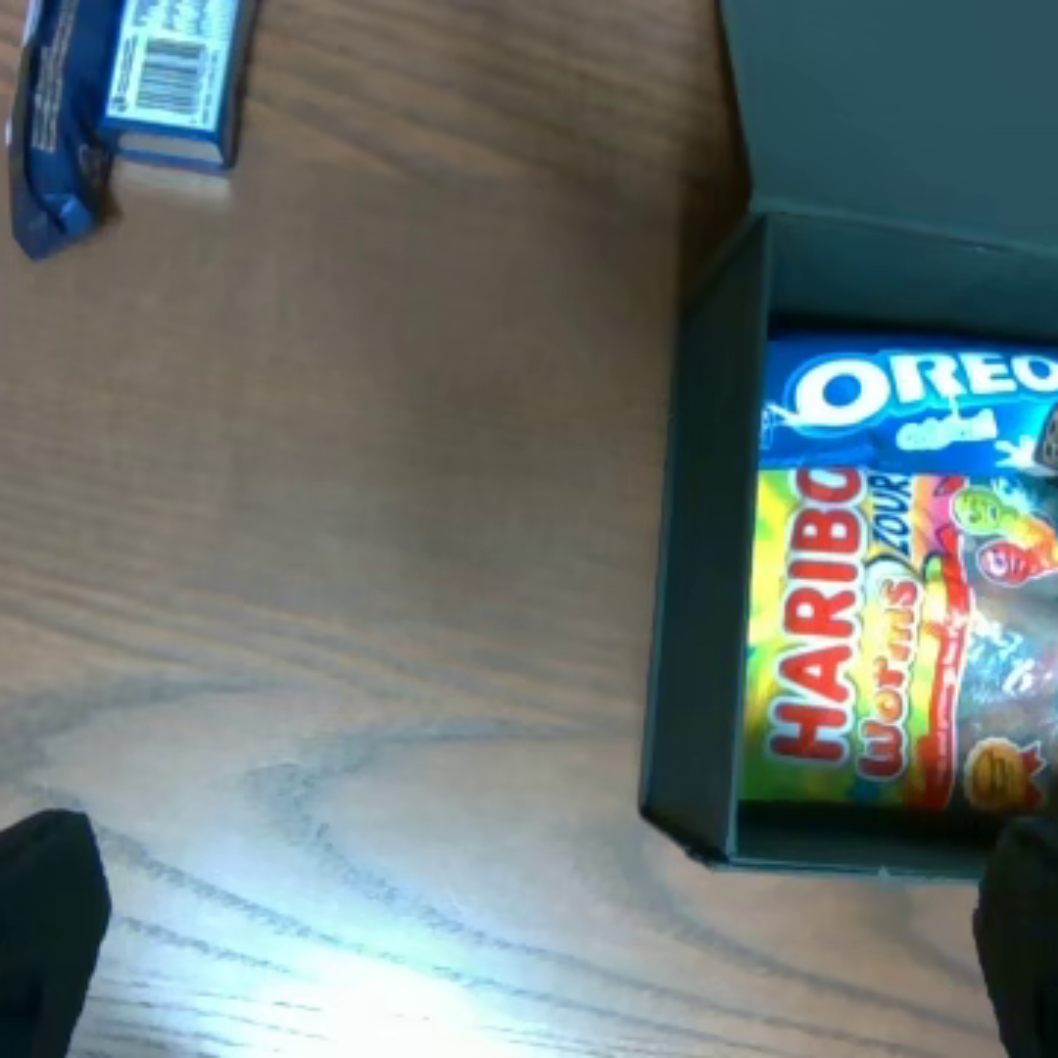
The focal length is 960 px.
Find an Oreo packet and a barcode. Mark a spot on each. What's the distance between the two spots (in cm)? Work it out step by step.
Oreo packet: pixel (889, 401), depth ≈ 30.2 cm
Barcode: pixel (168, 77), depth ≈ 31.0 cm
Gap across the image ≈ 25.5 cm
Depth gap = 31.0 - 30.2 = 0.8 cm
Straight-line distance = sqrt(gap across the image^2 + depth gap^2) = sqrt(25.5^2 + 0.8^2) = 25.5 cm
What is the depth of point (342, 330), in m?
0.330
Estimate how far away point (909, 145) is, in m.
0.294
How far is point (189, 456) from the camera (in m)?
0.318
